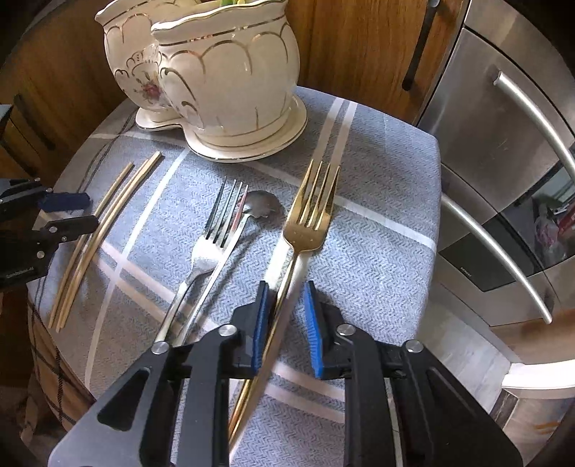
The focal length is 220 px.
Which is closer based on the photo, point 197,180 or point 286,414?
point 286,414

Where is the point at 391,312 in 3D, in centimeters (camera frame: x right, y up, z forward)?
(6.7, -4.8, 12.2)

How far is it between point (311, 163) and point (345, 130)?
0.05 meters

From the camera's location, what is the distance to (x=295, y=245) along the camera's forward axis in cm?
13.8

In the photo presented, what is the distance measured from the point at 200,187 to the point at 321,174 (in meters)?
0.09

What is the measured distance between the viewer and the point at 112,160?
17.6 centimetres

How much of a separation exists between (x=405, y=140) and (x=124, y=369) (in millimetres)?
303

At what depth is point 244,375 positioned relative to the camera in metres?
0.07

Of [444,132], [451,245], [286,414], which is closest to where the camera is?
[286,414]

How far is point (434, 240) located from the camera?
0.14 meters

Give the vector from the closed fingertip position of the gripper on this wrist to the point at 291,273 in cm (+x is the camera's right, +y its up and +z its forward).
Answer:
(0.3, 1.4, 0.3)

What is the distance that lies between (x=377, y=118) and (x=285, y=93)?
0.380 ft

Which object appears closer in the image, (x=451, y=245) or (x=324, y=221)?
(x=324, y=221)

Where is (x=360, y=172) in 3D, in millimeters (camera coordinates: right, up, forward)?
(59, 49, 160)

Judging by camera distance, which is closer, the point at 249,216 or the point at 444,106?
the point at 249,216

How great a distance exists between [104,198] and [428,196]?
0.29m

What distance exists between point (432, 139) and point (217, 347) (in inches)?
10.00

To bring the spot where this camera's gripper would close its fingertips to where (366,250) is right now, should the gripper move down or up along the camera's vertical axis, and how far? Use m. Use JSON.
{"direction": "up", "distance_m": 0.027}

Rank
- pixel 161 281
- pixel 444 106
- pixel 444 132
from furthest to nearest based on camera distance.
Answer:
1. pixel 444 132
2. pixel 444 106
3. pixel 161 281

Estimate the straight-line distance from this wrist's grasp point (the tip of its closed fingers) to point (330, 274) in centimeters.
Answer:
3.0

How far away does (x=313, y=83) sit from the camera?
30.3cm

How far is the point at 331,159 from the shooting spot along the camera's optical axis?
0.538ft

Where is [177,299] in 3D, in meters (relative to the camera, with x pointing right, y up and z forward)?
(-0.069, -0.041, 0.126)

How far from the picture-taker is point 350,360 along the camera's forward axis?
0.07 metres

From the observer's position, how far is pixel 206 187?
15.8cm

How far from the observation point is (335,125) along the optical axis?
177 mm

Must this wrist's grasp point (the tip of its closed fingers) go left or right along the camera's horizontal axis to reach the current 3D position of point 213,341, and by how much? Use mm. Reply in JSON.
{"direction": "left", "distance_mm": 27}
